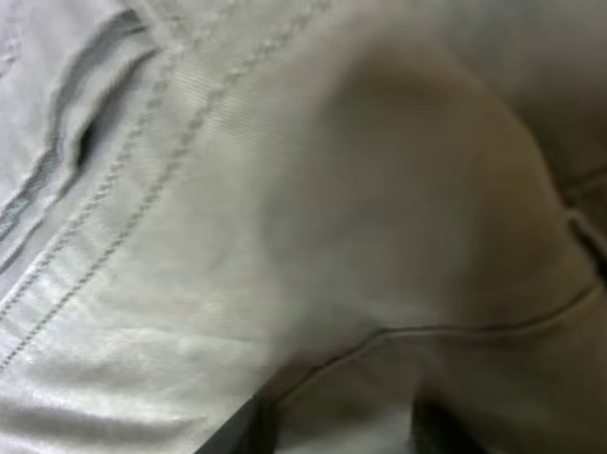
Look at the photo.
Input: how far do the fingers have to go forward to get to the grey cloth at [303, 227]
Output: 0.015 metres.
Input: Find how much the grey cloth is above or below the end effector axis, per the wrist camera.
Output: 0.038 metres up.
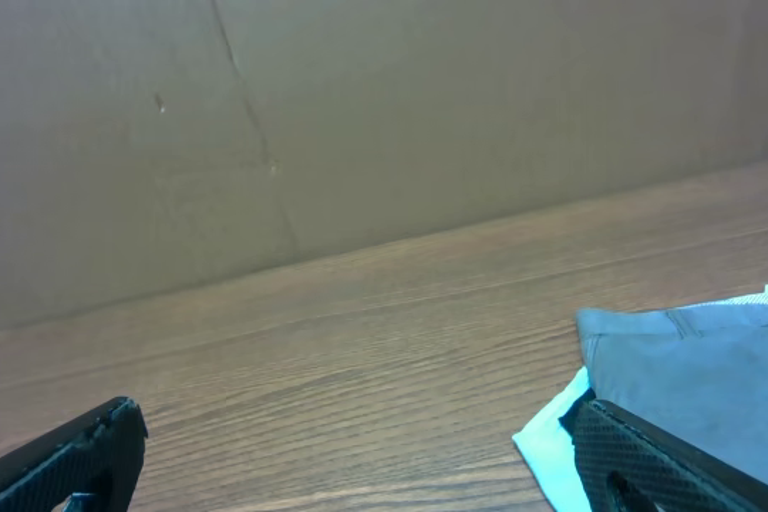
Input: how far do the fingers have to go forward to get to the grey cloth at [706, 367]
Output: 0.182 metres.
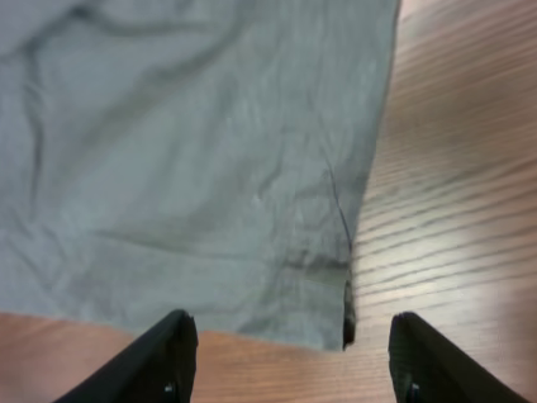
Input: how far do the fingers have to go forward to get to the grey cloth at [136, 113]
Output: 0.199 metres.
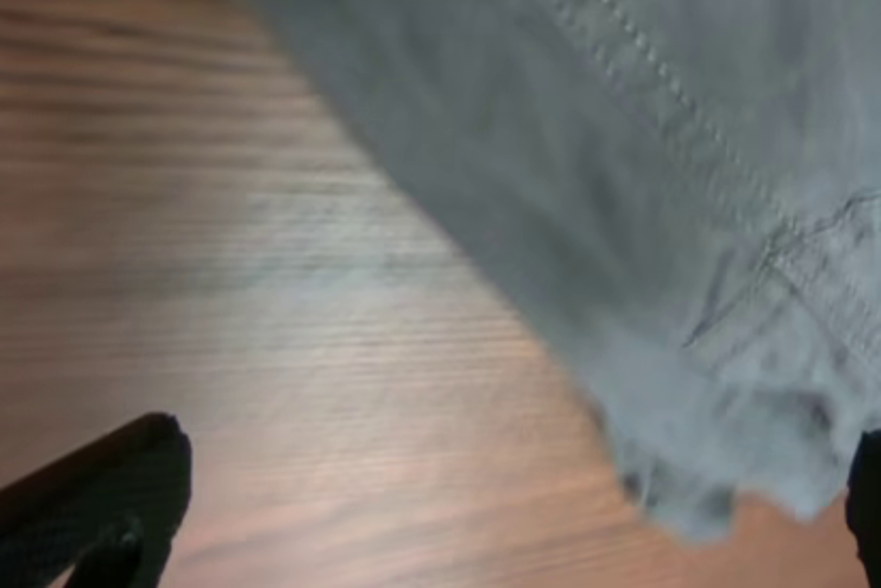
Input: how far do the fingers have to go forward to get to the grey cloth at [766, 67]
Output: 0.086 metres.
